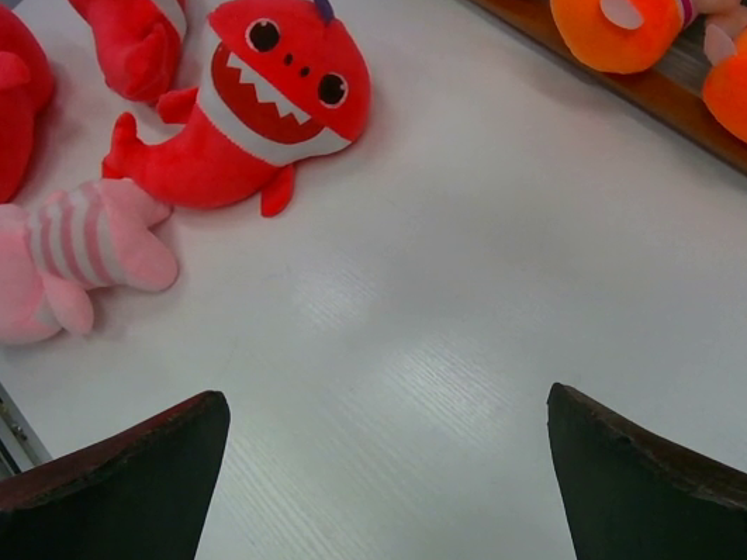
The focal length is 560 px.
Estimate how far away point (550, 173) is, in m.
0.40
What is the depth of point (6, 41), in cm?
49.5
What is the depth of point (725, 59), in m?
0.31
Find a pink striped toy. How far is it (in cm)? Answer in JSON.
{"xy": [26, 268], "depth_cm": 40.1}
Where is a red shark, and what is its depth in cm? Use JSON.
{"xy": [282, 99], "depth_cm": 38.7}
